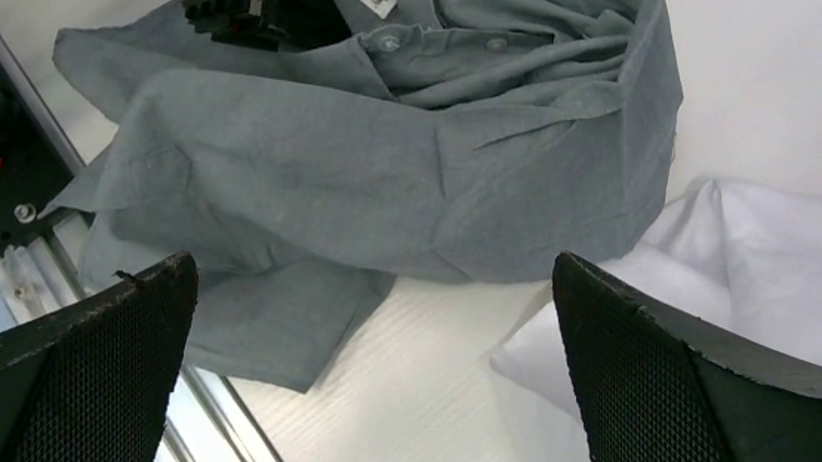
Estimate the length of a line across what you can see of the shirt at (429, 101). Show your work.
Physical size ≈ 32.3 cm
Edge pixels: (87, 248), (663, 2)
Size in the image = √((663 - 87)² + (248 - 2)²) = 626 px
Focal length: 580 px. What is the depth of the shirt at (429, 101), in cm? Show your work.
Distance = focal length × physical size / size in the image = 580 × 32.3 / 626 = 29.9 cm
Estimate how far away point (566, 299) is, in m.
0.14
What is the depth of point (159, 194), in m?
0.33
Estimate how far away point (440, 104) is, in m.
0.33
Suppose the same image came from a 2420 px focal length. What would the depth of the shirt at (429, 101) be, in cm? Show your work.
Distance = focal length × physical size / size in the image = 2420 × 32.3 / 626 = 124.9 cm
